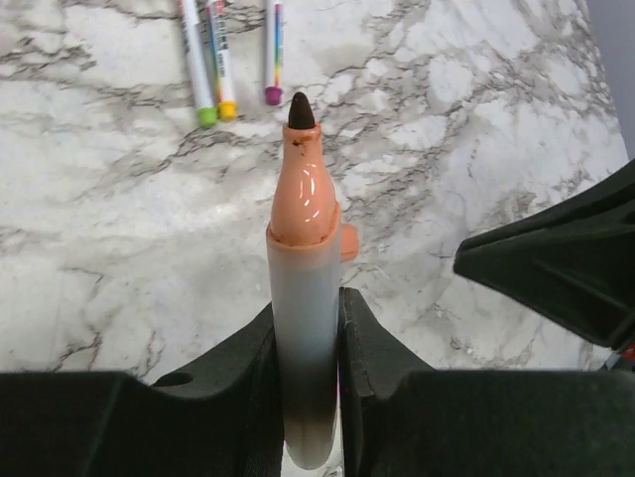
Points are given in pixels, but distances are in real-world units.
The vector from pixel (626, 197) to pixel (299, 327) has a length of 0.178 m.
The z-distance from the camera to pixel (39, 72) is 0.200 m.
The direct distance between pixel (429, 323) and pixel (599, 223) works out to 0.155 m.
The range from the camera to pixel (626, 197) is 0.188 m.
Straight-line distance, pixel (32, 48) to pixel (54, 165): 0.054 m.
